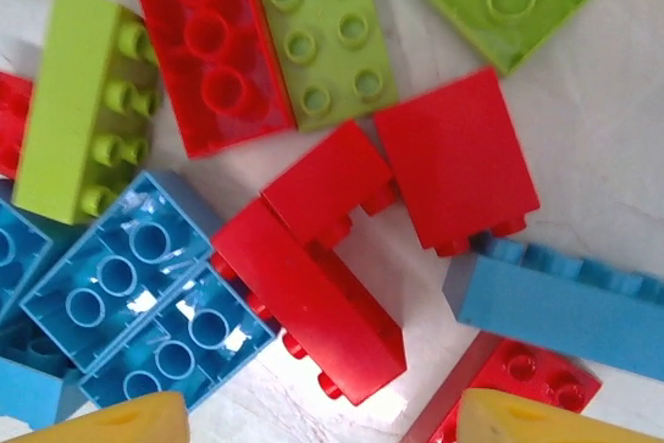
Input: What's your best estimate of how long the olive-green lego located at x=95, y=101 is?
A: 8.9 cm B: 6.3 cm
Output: B: 6.3 cm
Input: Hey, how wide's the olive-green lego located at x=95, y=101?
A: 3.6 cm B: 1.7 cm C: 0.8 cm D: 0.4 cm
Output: A: 3.6 cm
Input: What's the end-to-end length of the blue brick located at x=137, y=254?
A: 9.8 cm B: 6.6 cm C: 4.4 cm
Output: B: 6.6 cm
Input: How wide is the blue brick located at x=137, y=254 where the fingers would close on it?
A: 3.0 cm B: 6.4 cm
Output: A: 3.0 cm
